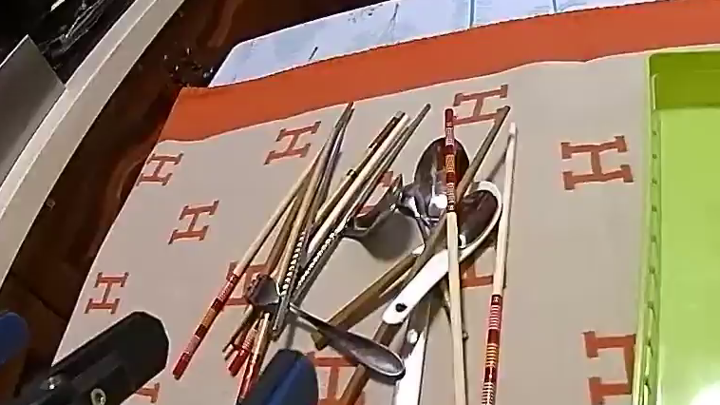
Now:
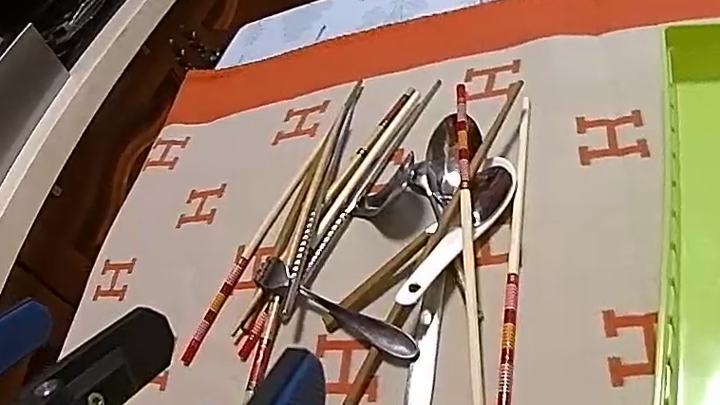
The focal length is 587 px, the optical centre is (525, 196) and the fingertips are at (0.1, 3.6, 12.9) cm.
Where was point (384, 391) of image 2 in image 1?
out of view
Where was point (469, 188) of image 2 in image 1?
[456, 211]
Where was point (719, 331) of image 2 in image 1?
[696, 352]
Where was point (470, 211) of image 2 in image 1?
[456, 233]
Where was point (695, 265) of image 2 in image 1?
[674, 289]
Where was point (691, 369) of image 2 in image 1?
[670, 389]
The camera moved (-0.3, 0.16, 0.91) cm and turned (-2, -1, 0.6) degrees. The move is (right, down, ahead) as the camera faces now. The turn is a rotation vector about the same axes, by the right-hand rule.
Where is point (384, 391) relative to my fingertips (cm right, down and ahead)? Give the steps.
Match in image 1: out of view, so can't triangulate
Estimated depth ≈ 31.0 cm
Right of the camera ≈ -8.0 cm
Down from the camera ≈ 10.9 cm
From the fingertips = (right, down, depth) - fingertips = (-8.0, 10.9, 31.0) - (0.1, 3.6, 12.9) = (-8.1, 7.3, 18.1) cm
Would the fingertips close on that exact spot? no
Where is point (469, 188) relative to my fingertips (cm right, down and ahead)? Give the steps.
Match in image 1: (456, 211)
Lens distortion: small
Without the rotation = (456, 211) rotated by (2, 1, -0.6) degrees = (466, 191)
Parallax in x = 466 - 469 = -3 px, too small to triangulate
Estimated depth ≈ 36.2 cm
Right of the camera = (x - centre x) * depth / focal length = (469 - 525) * 36.2 / 587 = -3.5 cm
Down from the camera = (y - centre y) * depth / focal length = (188 - 196) * 36.2 / 587 = -0.5 cm
From the fingertips = (right, down, depth) - fingertips = (-3.5, -0.5, 36.2) - (0.1, 3.6, 12.9) = (-3.6, -4.1, 23.3) cm
Would the fingertips close on that exact spot? no
